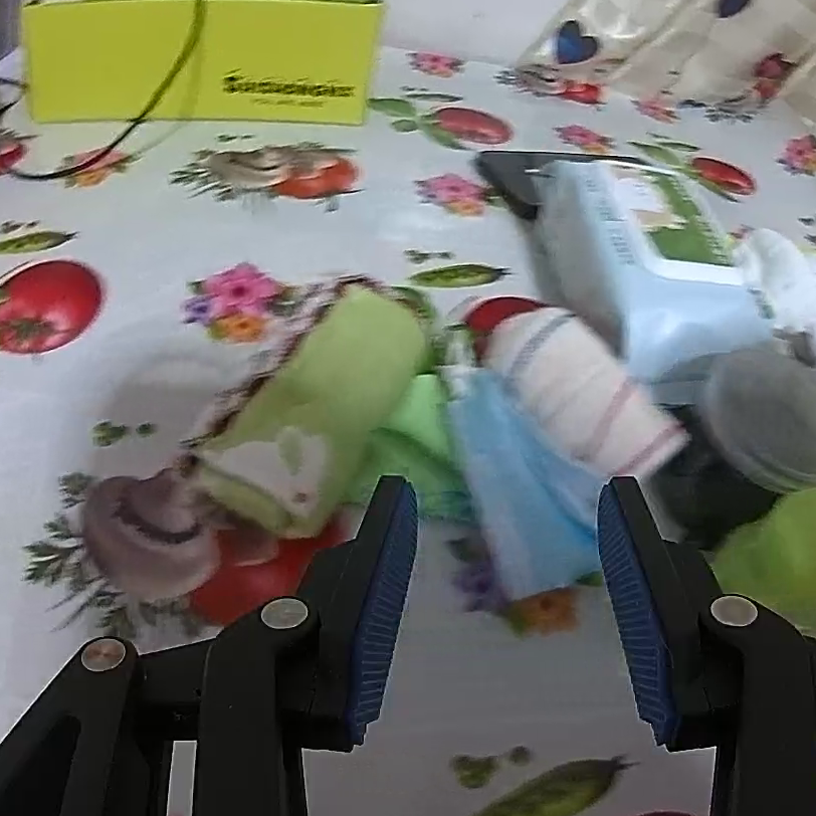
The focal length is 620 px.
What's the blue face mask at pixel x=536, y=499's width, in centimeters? 3.7 cm
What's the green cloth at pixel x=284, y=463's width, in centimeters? 4.3 cm
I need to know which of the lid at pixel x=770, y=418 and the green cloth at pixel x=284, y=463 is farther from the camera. the lid
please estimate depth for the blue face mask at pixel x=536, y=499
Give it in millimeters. 201 mm
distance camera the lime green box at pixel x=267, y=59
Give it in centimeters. 38.0 cm
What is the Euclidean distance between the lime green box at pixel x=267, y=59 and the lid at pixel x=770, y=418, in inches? 15.1 in
